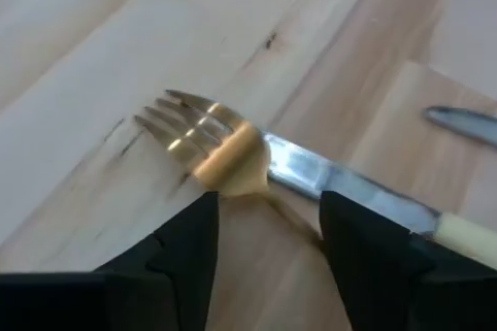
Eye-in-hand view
How far is the gold fork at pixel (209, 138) laterally from where the fingertips are?
2.0 cm left.

The knife handle at pixel (468, 238) — how much sideways and how much up or down to line up?
7.1 cm right, then 1.5 cm down.

Quick check: fingertips to the gold fork, along the approach axis, how far?
Approx. 1.3 cm.

